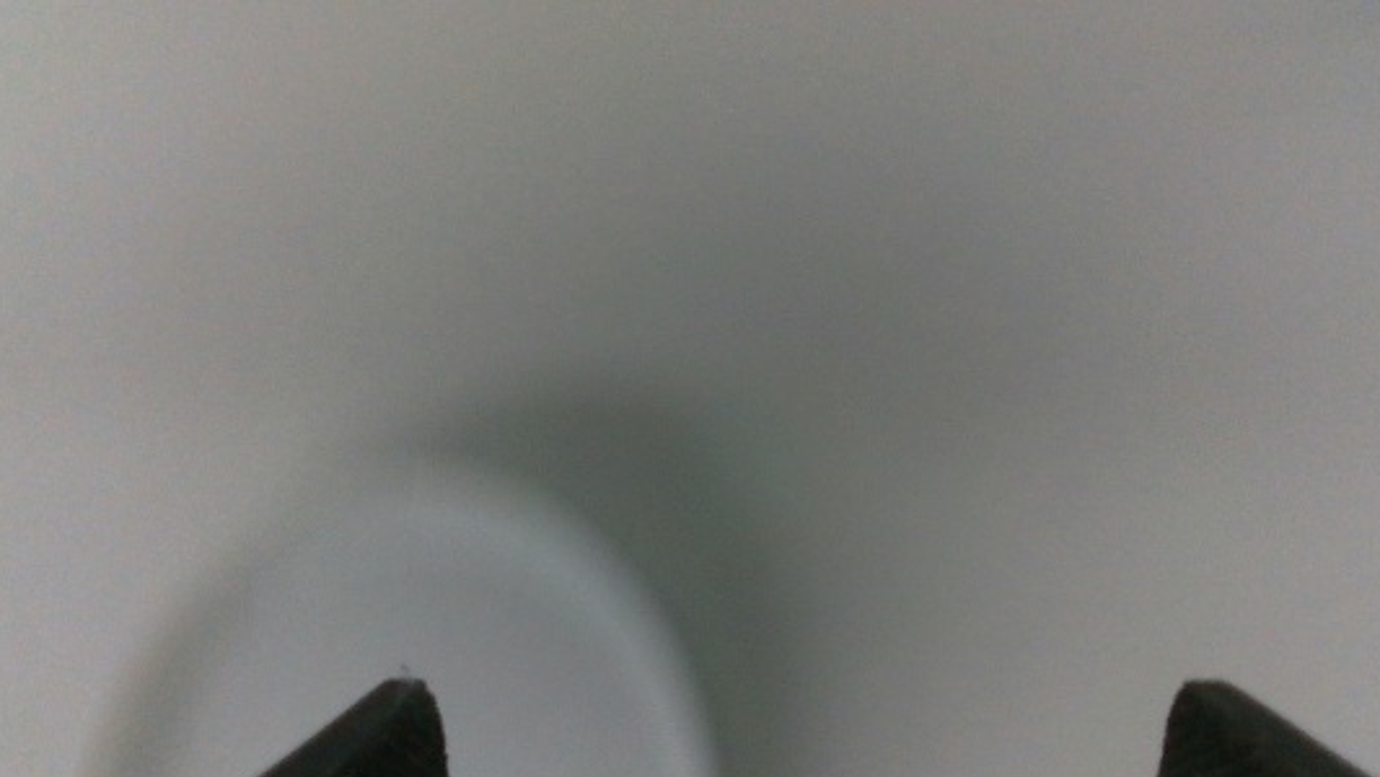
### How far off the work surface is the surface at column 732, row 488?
0.0 inches

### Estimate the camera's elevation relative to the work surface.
10.6 inches

